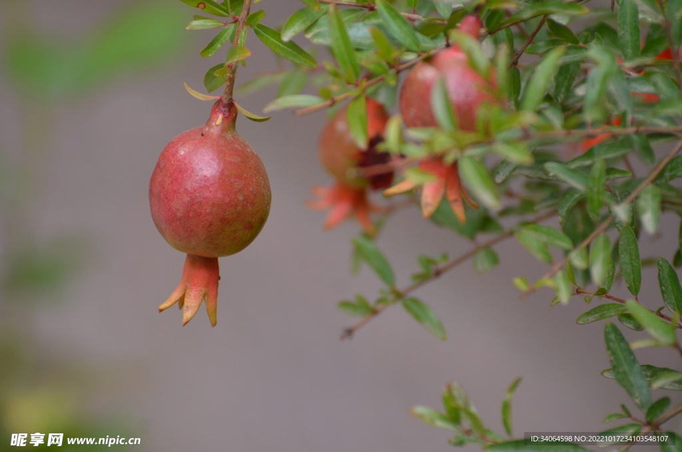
1. narrower than 0.76 inches, the unripe pomegranate at (208, 204)? (Y/N)
N
2. Determine the length of the unripe pomegranate at (208, 204). (in inches)
2.8 inches
3. Grasp planning: width of the green leaf at (627, 367)? (in inches)
0.3 inches
4. How long is the green leaf at (627, 367)? (in inches)
1.2 inches
5. Work out how far the unripe pomegranate at (208, 204) is from the camera's viewpoint. (in inches)
8.1 inches
6. In three-dimensional space, how far apart are the unripe pomegranate at (208, 204) and the green leaf at (627, 367)? (in inches)
5.6 inches
